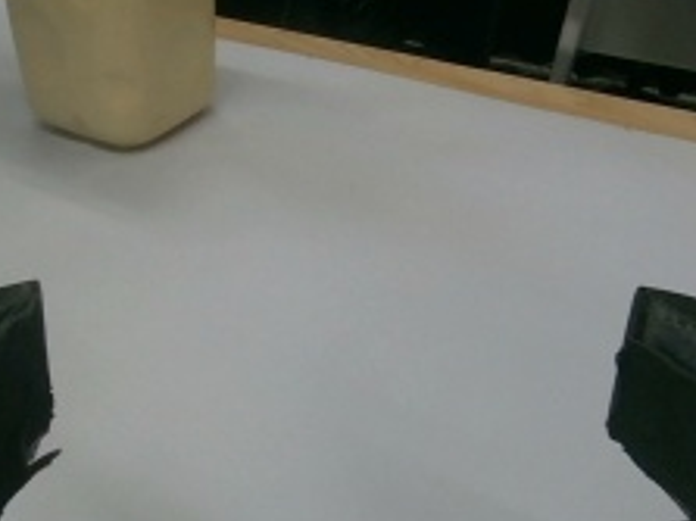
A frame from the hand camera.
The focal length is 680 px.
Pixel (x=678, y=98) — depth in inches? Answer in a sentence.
The distance from the camera to pixel (x=678, y=98) is 71.4 inches.
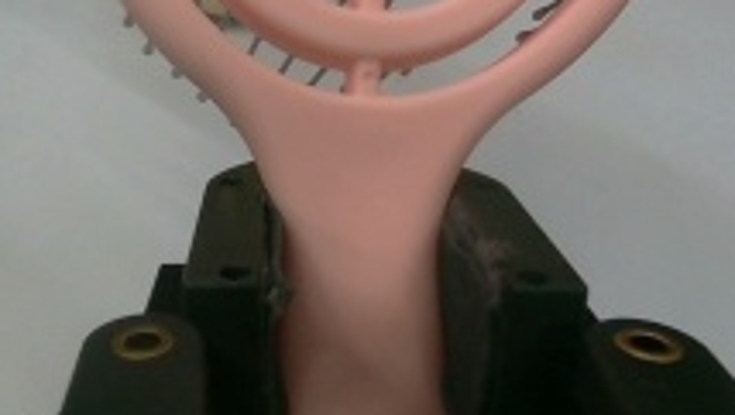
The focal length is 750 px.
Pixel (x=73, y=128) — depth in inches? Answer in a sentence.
The distance from the camera to pixel (x=73, y=128) is 9.8 inches.
